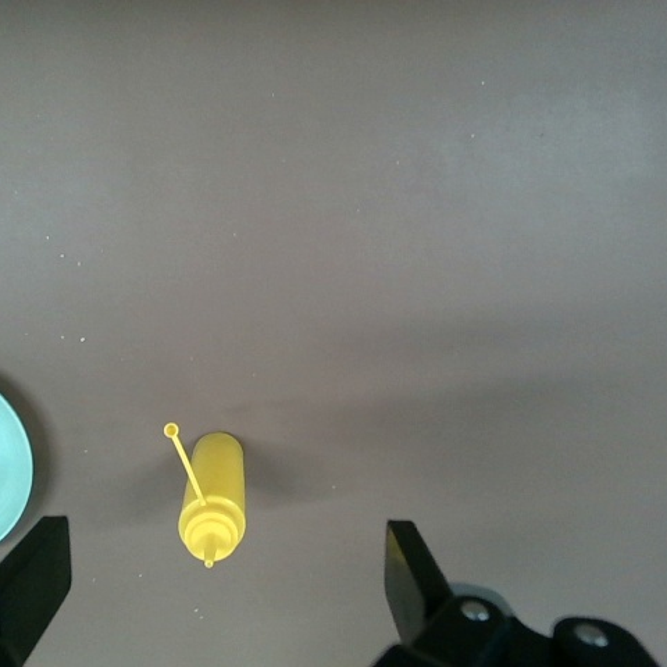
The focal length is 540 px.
- Does the end effector need a leftward or rightward shift to align with the yellow bottle @ 211,517?
- Left
- If we only count the gripper's forward direction, how far is the yellow bottle @ 211,517 from the fingertips?
- 19.8 centimetres
